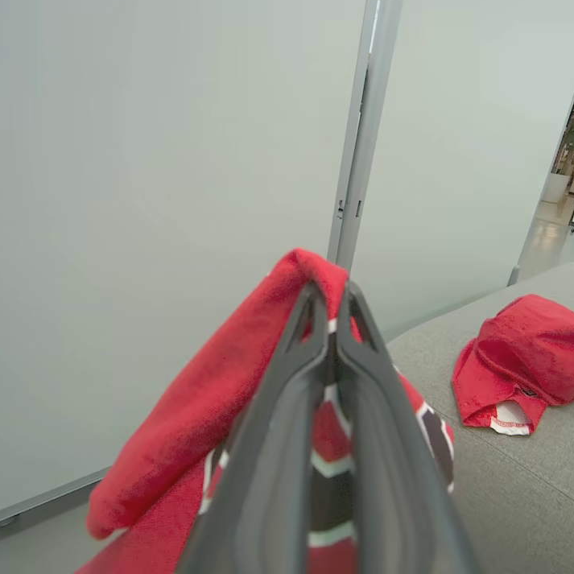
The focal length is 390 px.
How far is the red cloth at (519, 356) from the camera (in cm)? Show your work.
Actual span: about 12.5 cm
Edge pixels: (490, 319), (556, 405)
Span in pixels = sqrt((556 - 490)^2 + (405 - 319)^2) = 108 px
Distance from the camera = focal length * actual span / span in pixels = 390 * 12.5 / 108 = 45.1 cm
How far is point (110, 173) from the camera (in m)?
0.47
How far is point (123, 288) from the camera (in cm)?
53.2
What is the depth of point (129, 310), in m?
0.55
